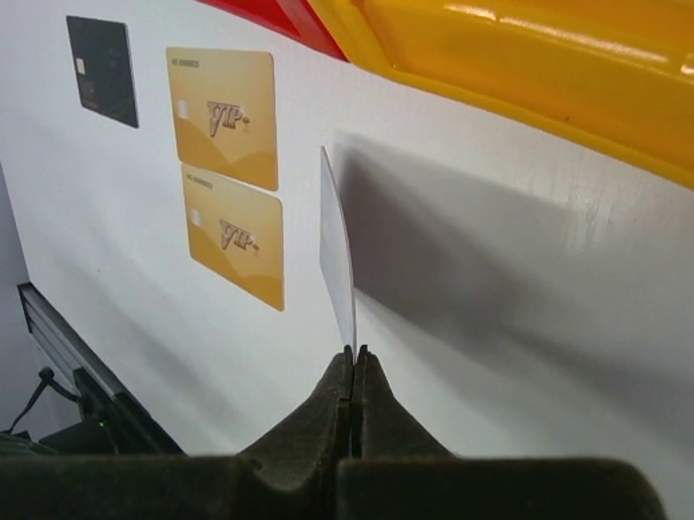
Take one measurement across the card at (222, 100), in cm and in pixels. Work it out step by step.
Real size ≈ 5.3 cm
Endpoints: (220, 50), (225, 174)
Size in pixels = √((225 - 220)² + (174 - 50)²) = 124 px
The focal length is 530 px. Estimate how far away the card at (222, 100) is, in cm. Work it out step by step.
Depth = focal length × real size / size in pixels = 530 × 5.3 / 124 = 22.7 cm
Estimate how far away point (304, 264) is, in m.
0.22
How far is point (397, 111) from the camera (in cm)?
16.5
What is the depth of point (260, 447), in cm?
8.5
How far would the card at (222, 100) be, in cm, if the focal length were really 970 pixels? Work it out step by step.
Depth = focal length × real size / size in pixels = 970 × 5.3 / 124 = 41.5 cm
